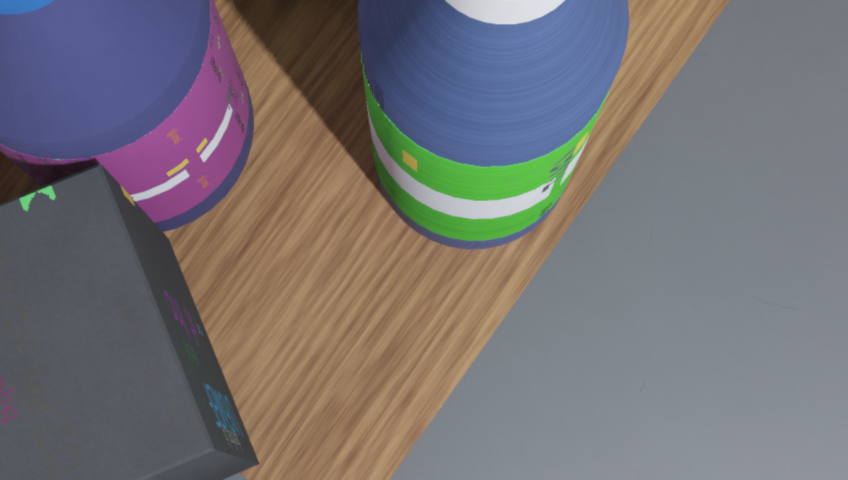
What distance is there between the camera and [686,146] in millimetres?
446

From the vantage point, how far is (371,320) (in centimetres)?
43.5

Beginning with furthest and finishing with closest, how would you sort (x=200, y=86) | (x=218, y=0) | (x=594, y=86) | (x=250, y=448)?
(x=218, y=0)
(x=250, y=448)
(x=200, y=86)
(x=594, y=86)

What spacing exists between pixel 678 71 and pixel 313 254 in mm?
116

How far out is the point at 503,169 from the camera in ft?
1.105

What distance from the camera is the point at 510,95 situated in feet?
0.993

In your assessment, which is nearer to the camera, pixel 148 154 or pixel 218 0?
pixel 148 154

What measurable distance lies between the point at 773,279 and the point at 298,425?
0.454ft

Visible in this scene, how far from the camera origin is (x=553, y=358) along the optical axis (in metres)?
0.435

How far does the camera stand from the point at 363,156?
443mm

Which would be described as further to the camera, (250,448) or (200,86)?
(250,448)

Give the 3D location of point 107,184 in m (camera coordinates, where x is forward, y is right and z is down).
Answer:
(0.343, -0.069, -0.012)

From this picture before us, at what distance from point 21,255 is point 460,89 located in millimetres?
106

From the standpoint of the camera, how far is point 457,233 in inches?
16.37

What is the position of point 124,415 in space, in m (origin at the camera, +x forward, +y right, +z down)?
(0.333, -0.064, 0.037)

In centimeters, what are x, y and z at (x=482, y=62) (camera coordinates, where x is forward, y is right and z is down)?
(29.5, 1.1, -3.3)

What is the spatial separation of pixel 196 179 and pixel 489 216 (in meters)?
0.077

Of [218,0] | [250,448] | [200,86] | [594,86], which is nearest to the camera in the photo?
[594,86]

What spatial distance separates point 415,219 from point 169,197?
0.066m

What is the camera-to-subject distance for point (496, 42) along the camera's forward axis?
0.289 meters

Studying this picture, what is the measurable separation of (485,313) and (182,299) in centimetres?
8.6

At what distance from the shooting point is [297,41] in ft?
1.473

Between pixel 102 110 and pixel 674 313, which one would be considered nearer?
pixel 102 110
